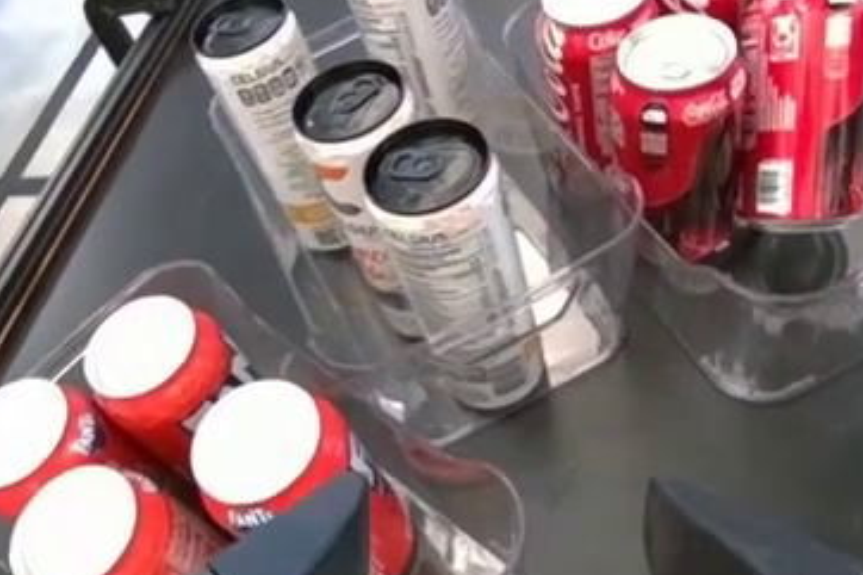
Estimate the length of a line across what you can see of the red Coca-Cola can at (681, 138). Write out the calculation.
Real size ≈ 5.1 cm
Edge pixels: (621, 138), (733, 138)
Size in the image = 733 - 621 = 112 px
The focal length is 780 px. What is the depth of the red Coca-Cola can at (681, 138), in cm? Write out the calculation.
Depth = focal length × real size / size in the image = 780 × 5.1 / 112 = 35.5 cm
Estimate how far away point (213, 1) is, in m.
0.746
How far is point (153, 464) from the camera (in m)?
0.361
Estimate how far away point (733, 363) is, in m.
0.387
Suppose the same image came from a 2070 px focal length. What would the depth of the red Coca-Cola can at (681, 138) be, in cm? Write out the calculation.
Depth = focal length × real size / size in the image = 2070 × 5.1 / 112 = 94.3 cm
